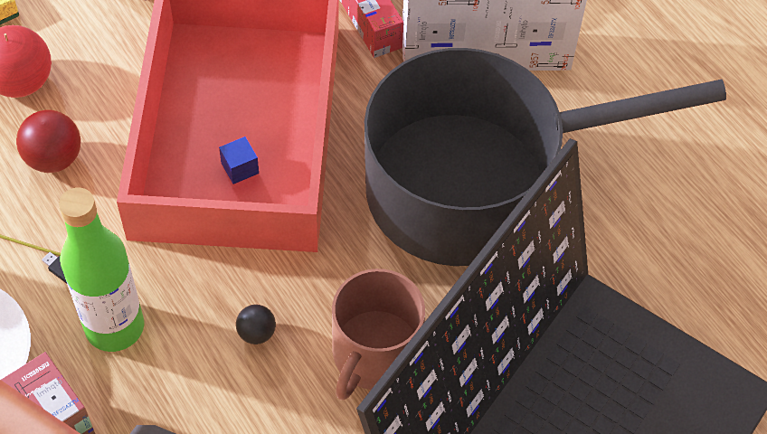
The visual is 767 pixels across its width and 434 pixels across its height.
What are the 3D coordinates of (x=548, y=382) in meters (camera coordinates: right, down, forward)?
(0.162, 0.163, 1.355)

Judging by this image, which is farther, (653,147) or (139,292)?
(653,147)

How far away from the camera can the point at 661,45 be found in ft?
5.239

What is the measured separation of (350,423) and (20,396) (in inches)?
26.47

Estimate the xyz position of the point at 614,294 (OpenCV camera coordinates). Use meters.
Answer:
(0.236, 0.079, 1.409)

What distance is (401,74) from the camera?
1.438 m

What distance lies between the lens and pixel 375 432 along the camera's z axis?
115.3 centimetres

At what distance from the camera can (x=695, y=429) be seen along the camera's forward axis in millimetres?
1333

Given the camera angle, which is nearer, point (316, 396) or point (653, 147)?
point (316, 396)

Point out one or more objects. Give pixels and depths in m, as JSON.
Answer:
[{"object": "ball", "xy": [255, 324], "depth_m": 1.352}]

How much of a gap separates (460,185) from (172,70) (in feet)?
1.164

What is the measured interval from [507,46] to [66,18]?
510 millimetres

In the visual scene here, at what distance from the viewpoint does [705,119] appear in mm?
1543

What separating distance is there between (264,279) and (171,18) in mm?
351

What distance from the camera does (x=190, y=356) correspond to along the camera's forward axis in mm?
1374

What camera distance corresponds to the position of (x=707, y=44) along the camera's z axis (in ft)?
5.247

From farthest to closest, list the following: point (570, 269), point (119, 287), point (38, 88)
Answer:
1. point (38, 88)
2. point (570, 269)
3. point (119, 287)

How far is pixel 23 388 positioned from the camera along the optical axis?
1.264m
